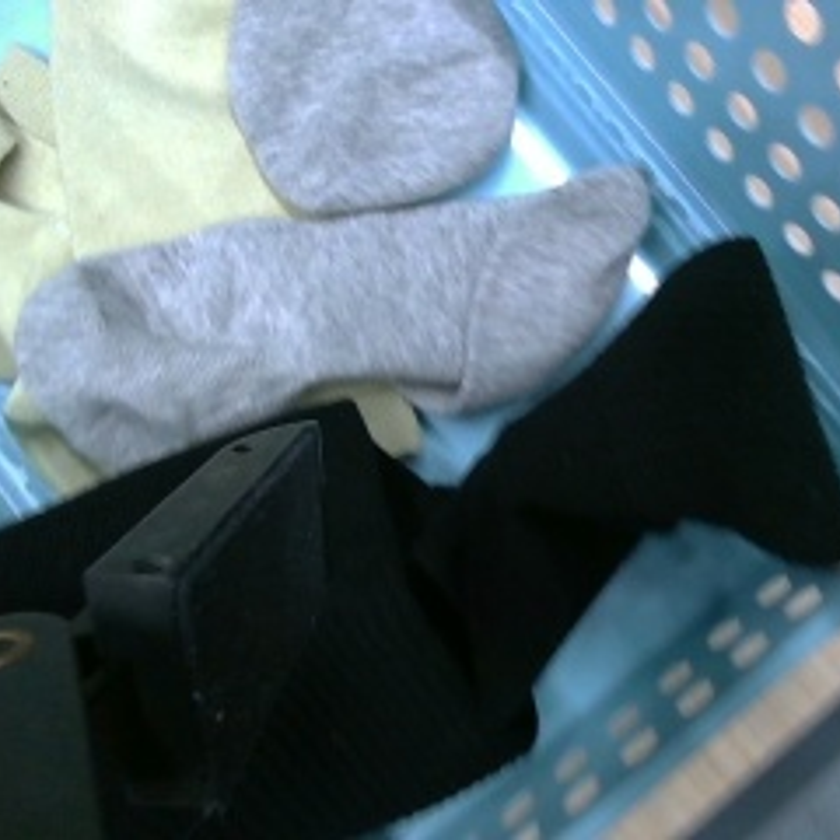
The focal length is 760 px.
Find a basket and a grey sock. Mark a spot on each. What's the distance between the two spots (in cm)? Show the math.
Basket: at (824, 141), depth: about 15.6 cm
Grey sock: at (442, 299), depth: about 18.7 cm
Gap across the image: about 8.7 cm
Depth gap = 18.7 - 15.6 = 3.1 cm
Total distance = sqrt(gap across the image^2 + depth gap^2) = sqrt(8.7^2 + 3.1^2) = 9.2 cm
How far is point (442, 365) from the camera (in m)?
0.182
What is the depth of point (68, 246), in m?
0.189
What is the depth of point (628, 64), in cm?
19.4
